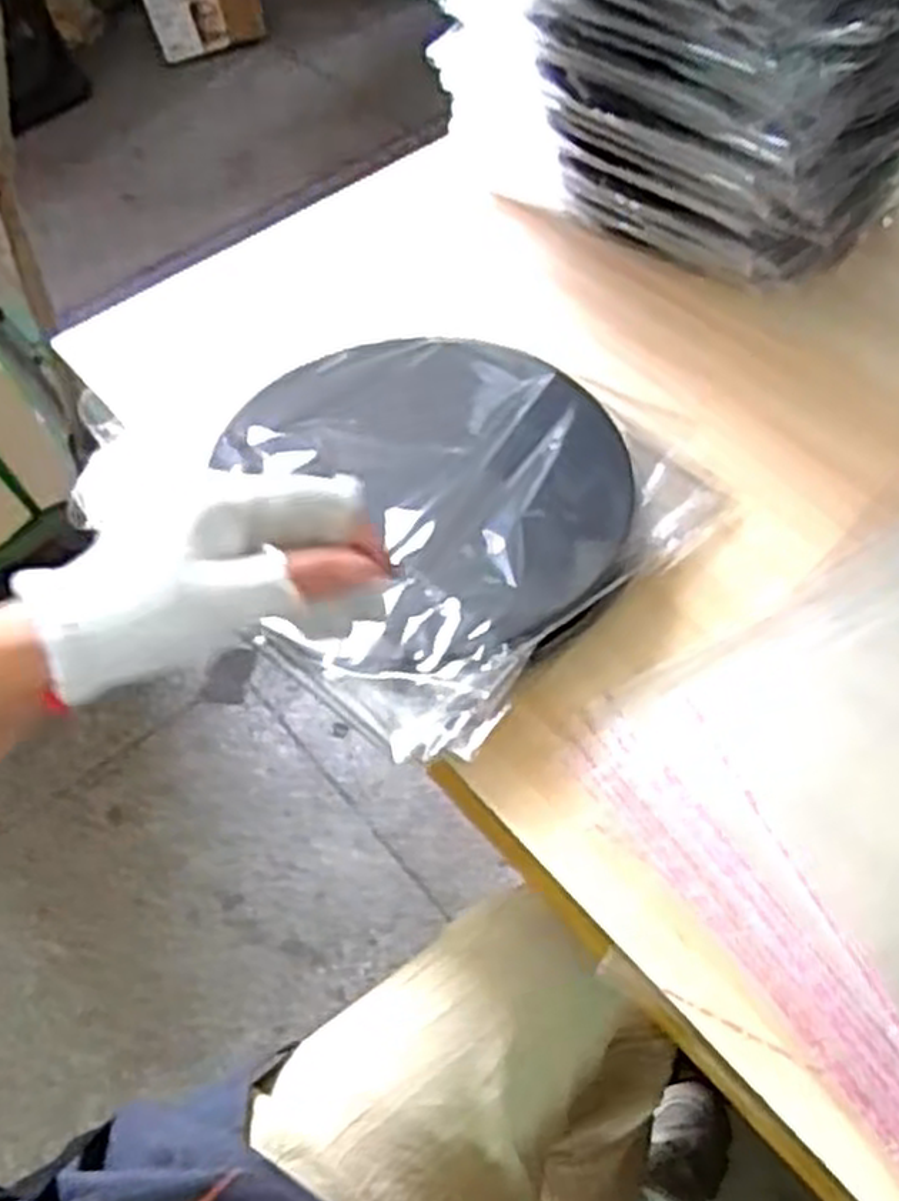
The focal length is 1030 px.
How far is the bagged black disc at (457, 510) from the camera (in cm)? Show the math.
Opposite edges: (275, 659), (571, 379)
True size ≈ 23.5 cm
Apparent size = √((571 − 275)² + (659 − 379)²) = 407 px
Depth = focal length × true size ÷ apparent size = 1030 × 23.5 ÷ 407 = 59.5 cm
